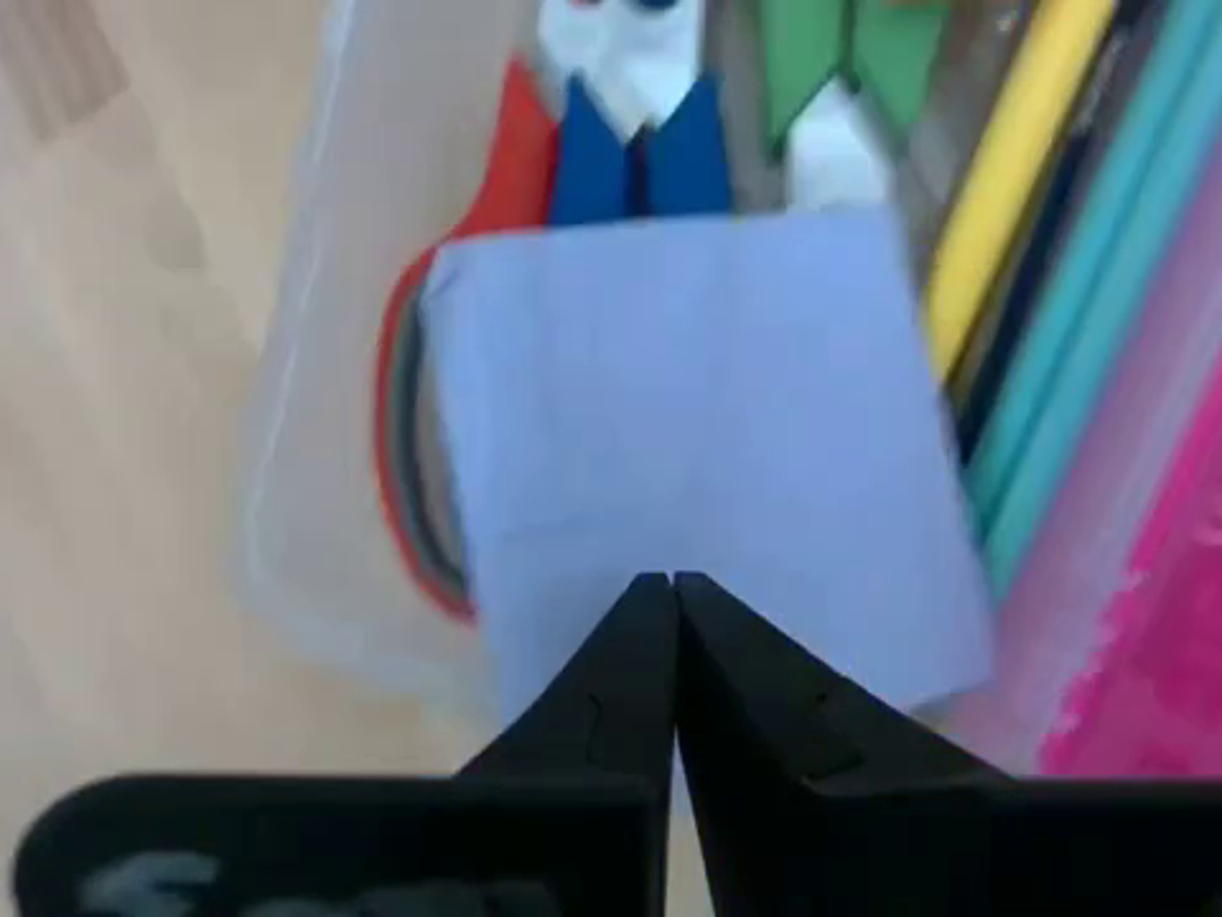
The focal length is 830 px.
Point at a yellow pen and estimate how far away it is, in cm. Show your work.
Position in the image: (1032, 80)
Edge pixels: (970, 164), (1033, 192)
Size in the image = √((1033 - 970)² + (192 - 164)²) = 69 px
Physical size ≈ 1.0 cm
Distance from the camera = focal length × physical size / size in the image = 830 × 1.0 / 69 = 12.0 cm
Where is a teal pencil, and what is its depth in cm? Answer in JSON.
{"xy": [1202, 100], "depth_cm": 11.2}
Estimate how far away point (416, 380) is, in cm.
14.8
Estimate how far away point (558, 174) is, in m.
0.135
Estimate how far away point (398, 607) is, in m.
0.177
